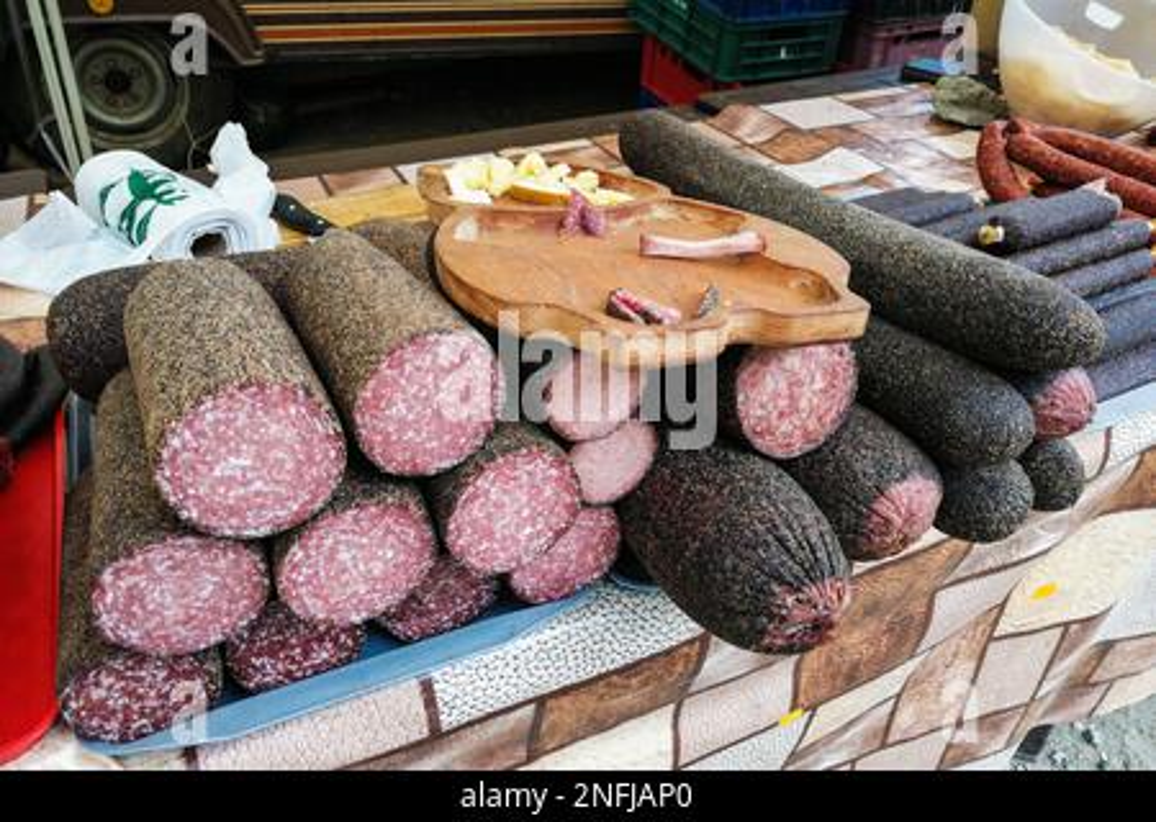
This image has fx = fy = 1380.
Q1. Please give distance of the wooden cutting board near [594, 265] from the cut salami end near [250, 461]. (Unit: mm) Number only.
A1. 270

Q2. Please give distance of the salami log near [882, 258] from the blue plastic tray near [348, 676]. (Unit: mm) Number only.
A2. 473

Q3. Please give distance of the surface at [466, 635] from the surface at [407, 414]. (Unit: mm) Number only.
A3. 174

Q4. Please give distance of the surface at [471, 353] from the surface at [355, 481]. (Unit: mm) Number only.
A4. 100

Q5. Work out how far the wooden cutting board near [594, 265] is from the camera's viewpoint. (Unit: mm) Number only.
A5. 887

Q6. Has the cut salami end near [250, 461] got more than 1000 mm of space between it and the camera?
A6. no

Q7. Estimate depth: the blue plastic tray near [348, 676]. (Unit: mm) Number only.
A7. 834

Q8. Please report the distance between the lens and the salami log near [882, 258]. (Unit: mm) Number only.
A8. 985

